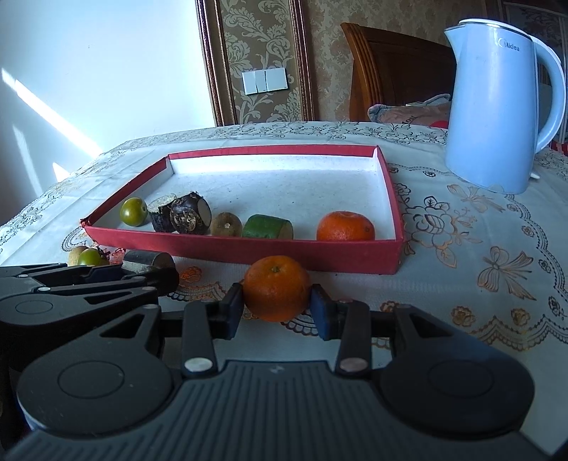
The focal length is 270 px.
Question: Which of the tray at (296,183) and the orange at (277,285) is at the front, depth-wise? Answer in JSON.
Answer: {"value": "orange"}

Question: From the camera, how far is the pale blue kettle at (493,143)? [mm] Answer in JSON.
Answer: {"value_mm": 240}

Question: Quick check: width of the orange at (277,285)? [mm] Answer in JSON.
Answer: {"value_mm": 35}

